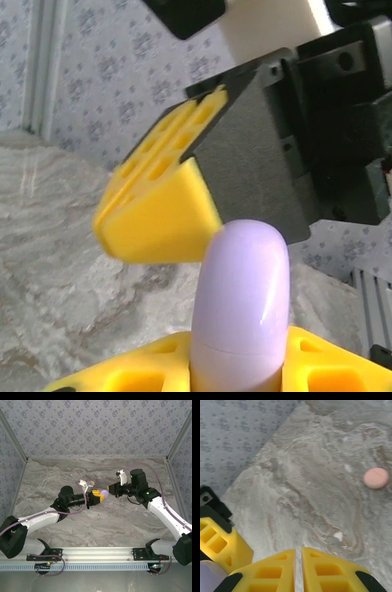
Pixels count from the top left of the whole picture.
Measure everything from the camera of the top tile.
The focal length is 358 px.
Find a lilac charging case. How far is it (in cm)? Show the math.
Position in the image: (241, 308)
Edge pixels: (193, 318), (287, 329)
Apparent size = √((287 - 193)² + (329 - 318)²) = 95 px
Real size ≈ 1.9 cm
Distance from the camera = focal length · real size / apparent size = 358 · 1.9 / 95 = 7.2 cm
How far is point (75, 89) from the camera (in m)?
0.719
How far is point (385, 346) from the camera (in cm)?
52.9
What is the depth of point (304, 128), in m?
0.130
